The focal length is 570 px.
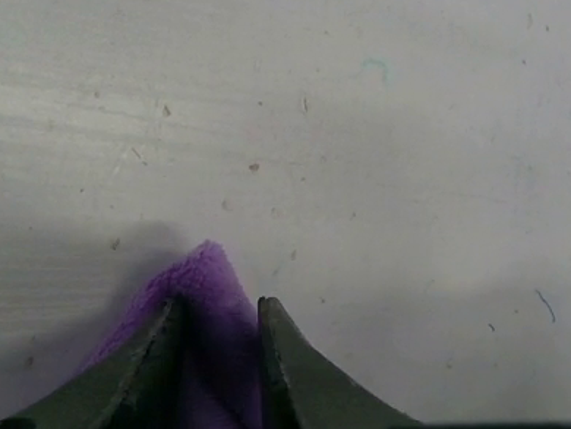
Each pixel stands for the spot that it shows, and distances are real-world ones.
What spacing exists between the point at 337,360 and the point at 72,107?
0.120 meters

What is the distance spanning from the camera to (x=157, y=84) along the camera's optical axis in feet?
0.516

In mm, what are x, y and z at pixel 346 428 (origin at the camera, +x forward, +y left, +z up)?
(72, -7, -27)

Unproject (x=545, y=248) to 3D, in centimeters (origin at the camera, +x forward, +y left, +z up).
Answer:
(27.9, -12.4, -1.6)

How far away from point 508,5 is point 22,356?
24.2cm

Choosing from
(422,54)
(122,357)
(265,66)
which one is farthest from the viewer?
(422,54)

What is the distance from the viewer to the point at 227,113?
0.171m

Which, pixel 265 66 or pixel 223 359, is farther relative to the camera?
pixel 265 66

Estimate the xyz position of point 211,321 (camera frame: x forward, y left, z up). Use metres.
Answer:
(0.156, 0.020, -0.029)

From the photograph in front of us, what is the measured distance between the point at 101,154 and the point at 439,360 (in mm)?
158

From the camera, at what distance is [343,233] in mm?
200

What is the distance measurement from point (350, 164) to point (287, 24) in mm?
52

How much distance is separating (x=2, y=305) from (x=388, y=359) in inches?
5.43

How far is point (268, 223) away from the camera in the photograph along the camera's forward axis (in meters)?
0.181

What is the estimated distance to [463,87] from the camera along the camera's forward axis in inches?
9.44

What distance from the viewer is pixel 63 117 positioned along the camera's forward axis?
142 mm

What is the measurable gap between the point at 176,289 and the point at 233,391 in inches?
1.28

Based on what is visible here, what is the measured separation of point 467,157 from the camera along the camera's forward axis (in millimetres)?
242

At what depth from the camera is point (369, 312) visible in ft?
0.682

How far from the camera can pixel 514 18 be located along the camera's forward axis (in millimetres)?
262

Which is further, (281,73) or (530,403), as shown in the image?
(530,403)

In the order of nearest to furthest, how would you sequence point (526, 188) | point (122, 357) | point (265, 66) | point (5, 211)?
point (122, 357) → point (5, 211) → point (265, 66) → point (526, 188)

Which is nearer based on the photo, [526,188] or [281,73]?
[281,73]
